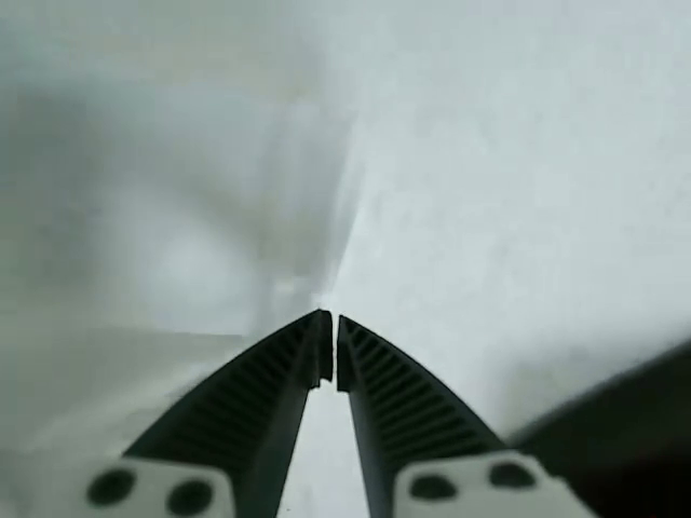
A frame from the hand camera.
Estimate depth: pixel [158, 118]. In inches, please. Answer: Maybe 5.8 inches.
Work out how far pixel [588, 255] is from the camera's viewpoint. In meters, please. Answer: Approximately 0.159 meters.
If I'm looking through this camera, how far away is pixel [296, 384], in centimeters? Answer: It's about 11.1 centimeters away.
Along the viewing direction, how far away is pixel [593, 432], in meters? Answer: That's 0.181 meters.
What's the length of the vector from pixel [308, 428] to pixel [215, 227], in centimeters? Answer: It comes to 9.3 centimeters.
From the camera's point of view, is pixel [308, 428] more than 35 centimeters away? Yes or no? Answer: no
